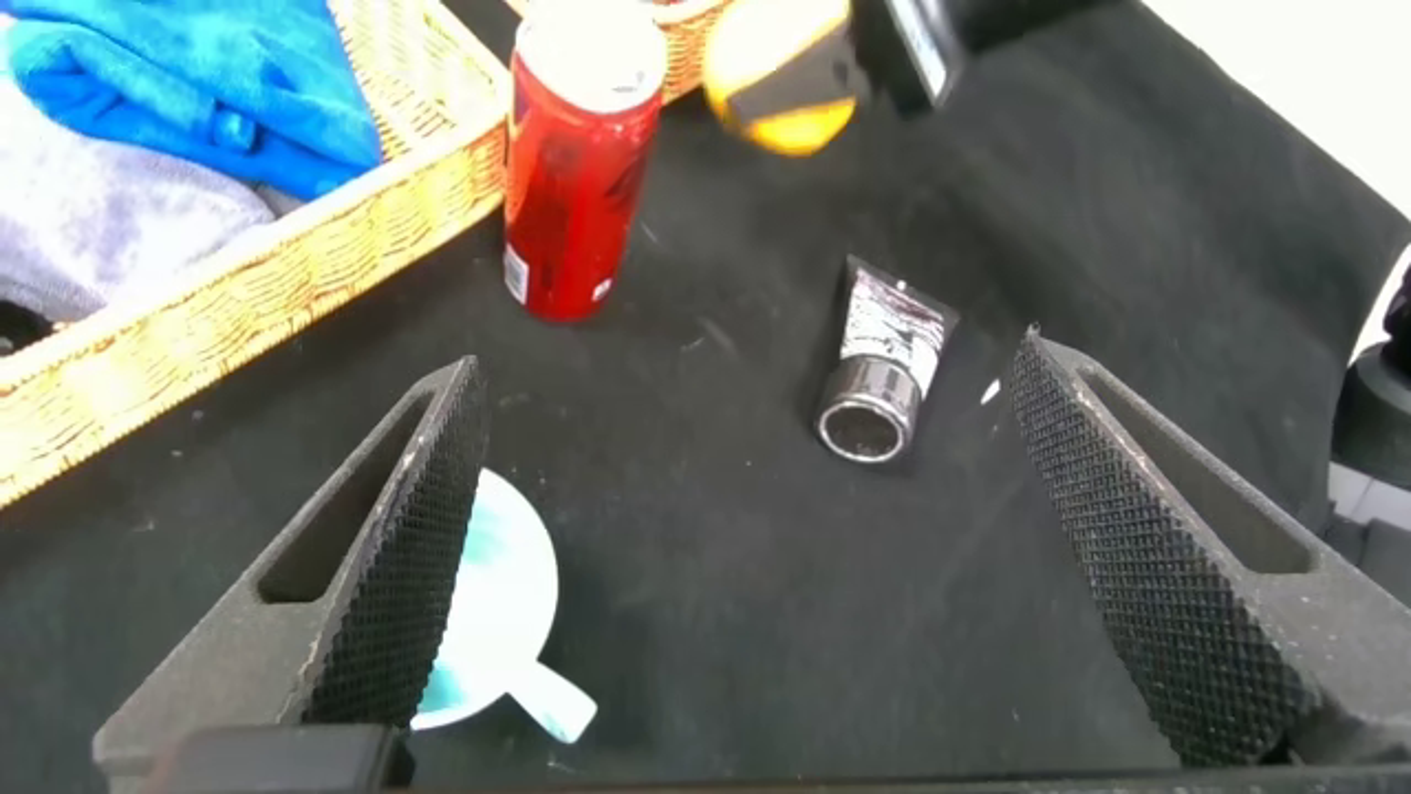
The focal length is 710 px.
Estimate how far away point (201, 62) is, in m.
0.27
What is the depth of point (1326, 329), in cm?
52.1
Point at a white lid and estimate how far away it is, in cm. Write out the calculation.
Pixel: (589, 43)
Endpoints: (521, 57), (666, 57)
Size in pixels = 666 - 521 = 145 px
Actual size ≈ 5.2 cm
Depth = focal length · actual size / size in pixels = 710 · 5.2 / 145 = 25.5 cm
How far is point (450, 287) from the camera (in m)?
0.35
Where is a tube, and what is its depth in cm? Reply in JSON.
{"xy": [898, 329], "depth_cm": 37.7}
